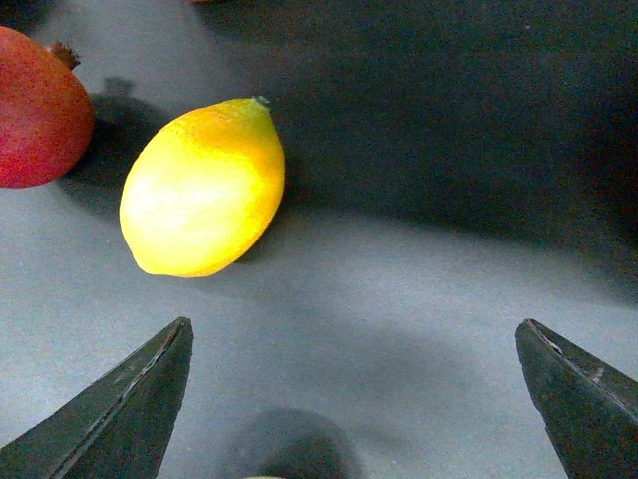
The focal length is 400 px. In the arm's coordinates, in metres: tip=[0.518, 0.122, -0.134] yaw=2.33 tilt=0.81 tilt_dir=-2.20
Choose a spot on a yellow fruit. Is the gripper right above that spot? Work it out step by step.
Yellow fruit: at (202, 194)
Going straight down, the gripper lands at: (368, 343)
Error right in the image ≈ -0.057 m
Error up in the image ≈ 0.052 m
Image right, in the arm's axes = (cos(yaw), sin(yaw)) = (cos(2.33), sin(2.33)) = (-0.688, 0.725)
Image up, in the arm's axes = (-sin(yaw), cos(yaw)) = (-0.725, -0.688)
Move = error right * image right + error up * image up = -0.057 * (-0.688, 0.725) + 0.052 * (-0.725, -0.688) = (0.002, -0.077) m
New position = tip + move = (0.518, 0.122) + (0.002, -0.077) = (0.520, 0.045) m
Length of the move = sqrt(0.002^2 + (-0.077)^2) = 0.077 m
Lined up (within 0.02 m)? 0.077 >= 0.02, so no
